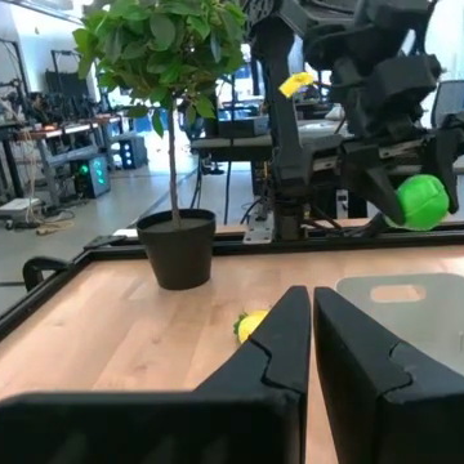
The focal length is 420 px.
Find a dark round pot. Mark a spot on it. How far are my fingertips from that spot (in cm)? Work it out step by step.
Where the fingertips would meet: pixel (314, 309), depth ~ 11.0 cm
Dark round pot: pixel (178, 249), depth ~ 59.5 cm
Ahead = object depth - fingertip depth = 59.5 - 11.0 = 48.5 cm
Right of the fingertips ~ -14.8 cm
Down from the fingertips ~ 0.0 cm
Straight-line distance = sqrt(ahead**2 + right**2 + down**2) = sqrt(48.5**2 + (-14.8)**2 + 0.0**2) = 50.7 cm
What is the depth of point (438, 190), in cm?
37.6
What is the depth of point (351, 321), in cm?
8.3
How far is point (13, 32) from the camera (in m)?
4.803
